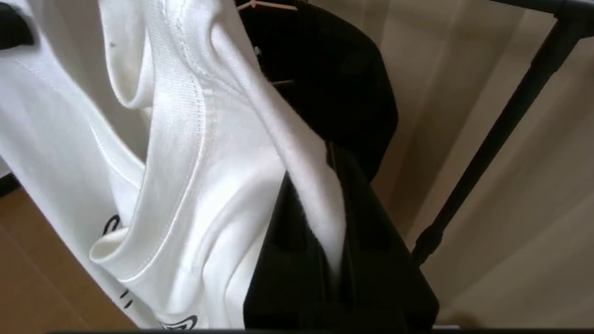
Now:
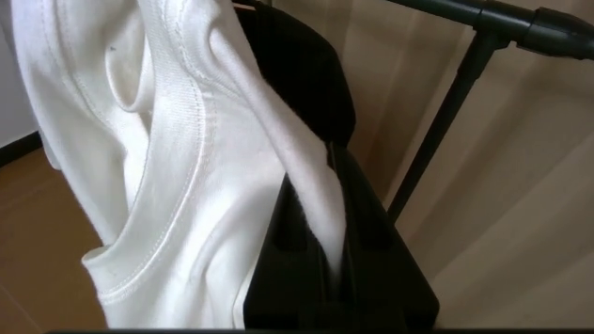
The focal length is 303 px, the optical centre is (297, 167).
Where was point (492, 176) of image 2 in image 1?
[549, 172]
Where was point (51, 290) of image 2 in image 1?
[98, 289]
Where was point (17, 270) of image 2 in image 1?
[67, 271]
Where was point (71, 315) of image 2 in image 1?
[118, 314]
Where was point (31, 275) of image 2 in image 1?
[80, 275]
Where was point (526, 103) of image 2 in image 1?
[593, 92]
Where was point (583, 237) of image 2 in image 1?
out of view
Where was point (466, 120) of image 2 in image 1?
hidden
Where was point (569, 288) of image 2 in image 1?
out of view
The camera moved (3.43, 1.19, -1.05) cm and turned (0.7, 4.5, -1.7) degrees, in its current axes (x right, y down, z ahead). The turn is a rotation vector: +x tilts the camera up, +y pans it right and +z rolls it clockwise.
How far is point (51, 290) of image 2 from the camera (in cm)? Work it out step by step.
In image 1: (98, 289)
Lens distortion: too large to triangulate
Depth ≈ 112.5 cm
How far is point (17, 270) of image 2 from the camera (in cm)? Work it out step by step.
In image 1: (67, 271)
Lens distortion: too large to triangulate
Depth ≈ 116.1 cm
